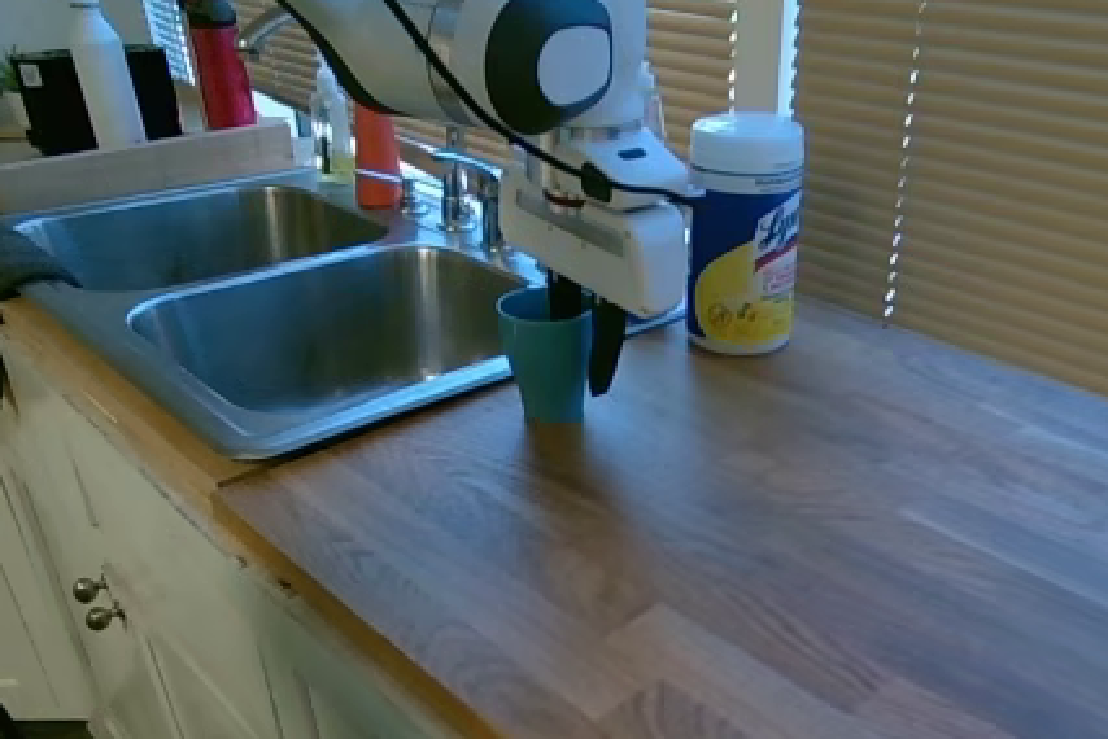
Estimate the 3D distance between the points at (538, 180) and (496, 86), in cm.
13.3
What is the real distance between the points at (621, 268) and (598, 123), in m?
0.099
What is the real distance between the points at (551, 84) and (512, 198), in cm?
21.2
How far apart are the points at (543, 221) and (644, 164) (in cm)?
12.3
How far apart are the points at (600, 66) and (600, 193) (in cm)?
8.5
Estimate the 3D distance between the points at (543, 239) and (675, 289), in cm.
13.8
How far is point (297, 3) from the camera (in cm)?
60.1
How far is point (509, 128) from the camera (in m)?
0.625
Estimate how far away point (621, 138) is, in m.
0.708
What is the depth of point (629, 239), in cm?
70.6
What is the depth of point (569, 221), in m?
0.769
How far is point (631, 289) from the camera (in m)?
0.731
